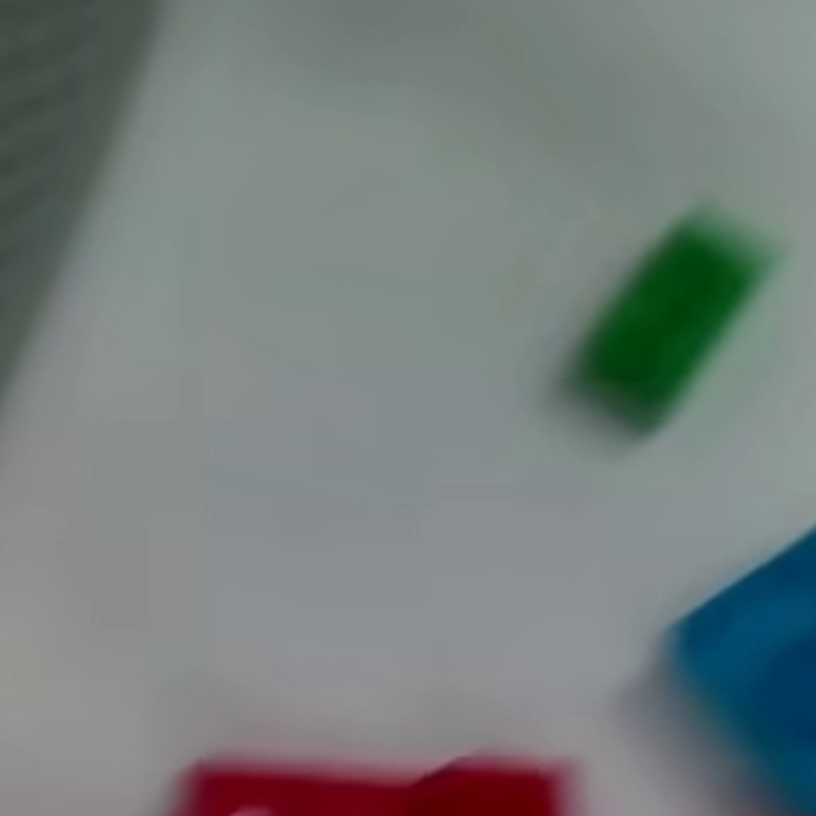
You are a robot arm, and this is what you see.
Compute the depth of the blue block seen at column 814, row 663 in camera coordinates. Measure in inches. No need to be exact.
11 inches
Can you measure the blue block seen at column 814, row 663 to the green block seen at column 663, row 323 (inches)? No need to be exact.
2 inches
